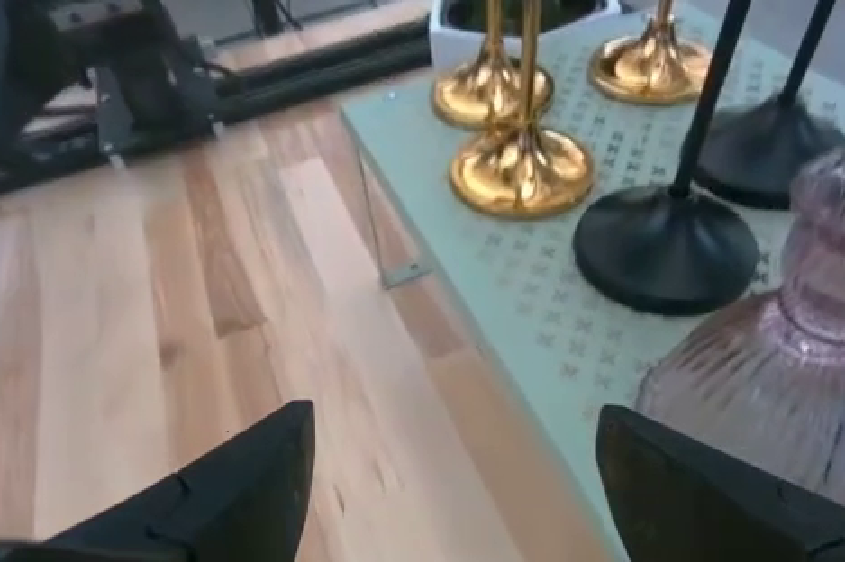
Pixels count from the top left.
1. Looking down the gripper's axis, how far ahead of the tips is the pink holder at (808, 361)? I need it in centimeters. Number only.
3.1
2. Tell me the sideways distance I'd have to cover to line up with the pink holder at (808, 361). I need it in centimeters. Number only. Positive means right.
8.5
